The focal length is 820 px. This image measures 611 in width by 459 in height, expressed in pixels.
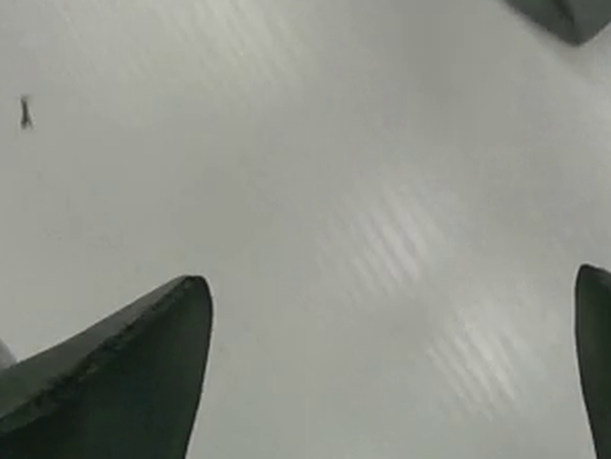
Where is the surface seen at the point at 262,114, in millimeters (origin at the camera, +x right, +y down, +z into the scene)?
(-15, -41, 292)

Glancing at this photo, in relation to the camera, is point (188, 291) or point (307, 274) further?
point (307, 274)

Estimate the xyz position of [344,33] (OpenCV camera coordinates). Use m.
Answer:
(0.014, -0.067, 0.276)

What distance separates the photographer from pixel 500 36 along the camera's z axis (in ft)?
0.857

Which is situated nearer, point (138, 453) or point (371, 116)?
point (138, 453)

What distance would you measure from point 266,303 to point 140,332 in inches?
7.55

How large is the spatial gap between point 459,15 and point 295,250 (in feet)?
0.337

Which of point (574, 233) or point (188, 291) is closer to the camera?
point (188, 291)

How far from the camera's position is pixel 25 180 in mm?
324

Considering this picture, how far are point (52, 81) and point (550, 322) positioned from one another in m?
0.201

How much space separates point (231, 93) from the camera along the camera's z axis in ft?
0.960

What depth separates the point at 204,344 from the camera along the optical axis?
154 mm

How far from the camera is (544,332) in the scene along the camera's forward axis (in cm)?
28.4

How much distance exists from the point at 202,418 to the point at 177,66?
137 millimetres

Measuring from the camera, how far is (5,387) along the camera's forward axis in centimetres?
9.8

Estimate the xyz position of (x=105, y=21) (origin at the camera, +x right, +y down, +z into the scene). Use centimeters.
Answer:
(-7.0, -7.5, 29.9)

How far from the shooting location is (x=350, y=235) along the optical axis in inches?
11.59

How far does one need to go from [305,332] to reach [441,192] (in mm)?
75

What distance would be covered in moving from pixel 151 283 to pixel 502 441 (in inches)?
5.72

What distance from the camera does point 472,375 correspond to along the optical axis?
0.970 ft

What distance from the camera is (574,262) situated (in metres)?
0.274
